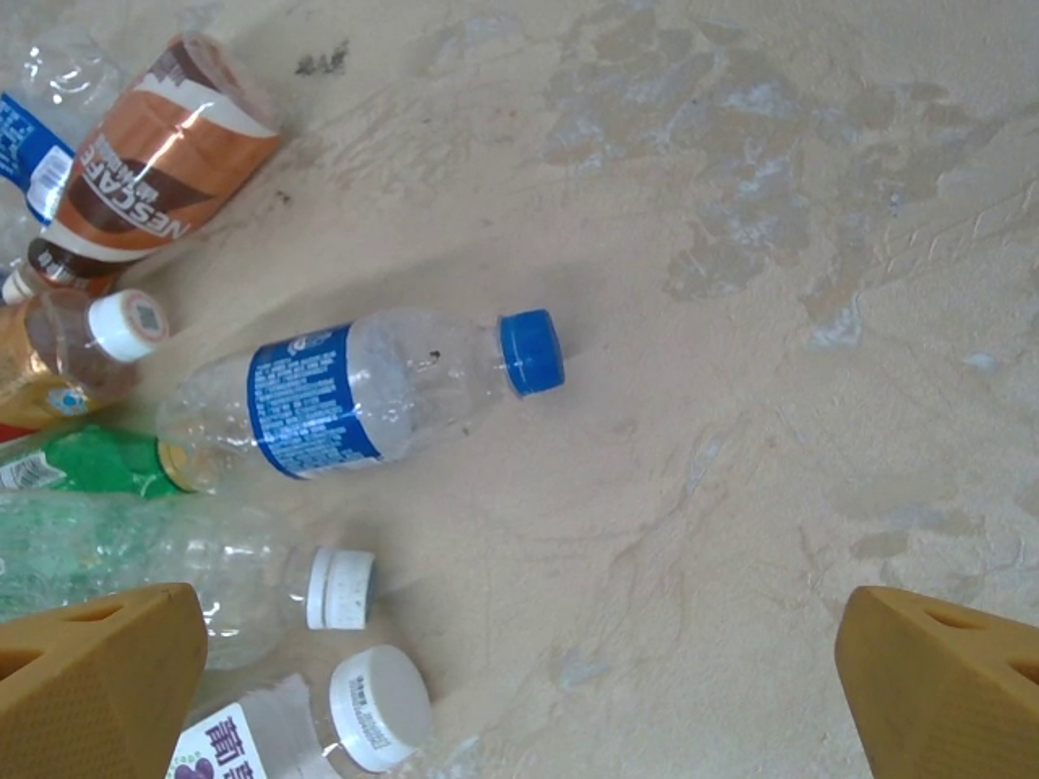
### A hand sweeping in sideways from the right side of the frame would come level with which one first, the green bottle near (94, 458) or the white cap near (380, 705)?
Options: the white cap | the green bottle
the white cap

### To drag the green bottle near (94, 458) away from the blue-capped bottle near (380, 388), should I pull it leftward in the picture?
Options: yes | no
yes

